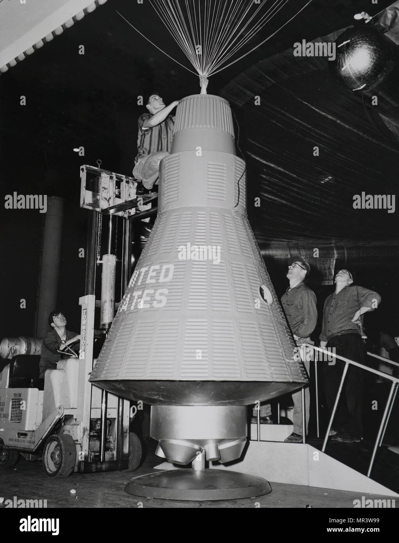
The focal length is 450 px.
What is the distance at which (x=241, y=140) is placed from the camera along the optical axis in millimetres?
6125

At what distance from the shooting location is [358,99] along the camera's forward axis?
4.82 meters

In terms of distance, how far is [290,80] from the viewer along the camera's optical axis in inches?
202

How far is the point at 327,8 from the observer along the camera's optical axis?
15.4ft

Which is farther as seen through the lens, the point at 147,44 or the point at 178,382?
the point at 147,44

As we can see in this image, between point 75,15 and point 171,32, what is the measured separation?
3.60ft

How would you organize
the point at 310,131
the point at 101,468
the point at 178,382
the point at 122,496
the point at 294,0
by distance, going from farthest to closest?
1. the point at 310,131
2. the point at 294,0
3. the point at 101,468
4. the point at 122,496
5. the point at 178,382

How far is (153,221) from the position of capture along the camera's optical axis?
5941 mm

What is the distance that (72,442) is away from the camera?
3.73 m

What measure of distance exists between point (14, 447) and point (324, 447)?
2884 mm

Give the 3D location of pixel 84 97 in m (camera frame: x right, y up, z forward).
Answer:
(-1.73, 2.62, 6.84)

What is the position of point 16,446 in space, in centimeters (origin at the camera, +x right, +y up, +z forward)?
(-174, -167, 431)

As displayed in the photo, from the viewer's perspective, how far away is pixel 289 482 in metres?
3.47

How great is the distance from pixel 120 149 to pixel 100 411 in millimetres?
5315

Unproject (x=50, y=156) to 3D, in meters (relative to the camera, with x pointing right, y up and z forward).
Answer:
(-2.79, 2.17, 8.52)

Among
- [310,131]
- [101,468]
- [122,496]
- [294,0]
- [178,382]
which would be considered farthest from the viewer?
[310,131]

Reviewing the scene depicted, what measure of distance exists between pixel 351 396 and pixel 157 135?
284cm

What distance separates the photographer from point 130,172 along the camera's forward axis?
27.8 feet

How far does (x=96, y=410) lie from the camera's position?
12.9 ft

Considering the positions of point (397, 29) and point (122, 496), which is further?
point (397, 29)

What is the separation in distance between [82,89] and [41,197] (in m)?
3.49

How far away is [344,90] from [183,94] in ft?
8.32

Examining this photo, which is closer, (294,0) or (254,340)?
(254,340)
